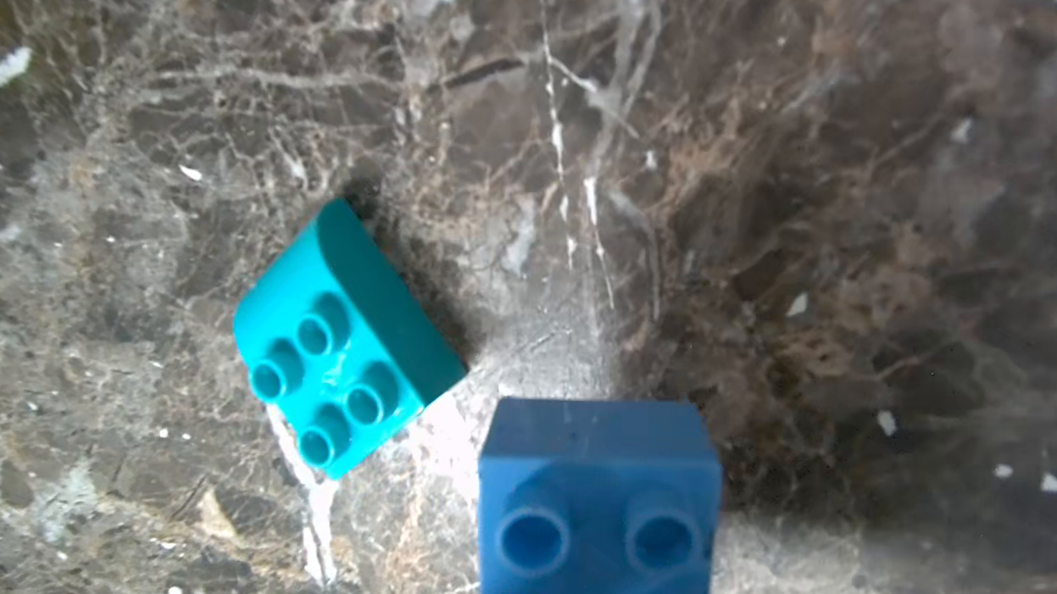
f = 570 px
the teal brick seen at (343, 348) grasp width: 3.8 cm
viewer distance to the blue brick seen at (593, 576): 7.4 cm
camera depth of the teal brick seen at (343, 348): 11.6 cm
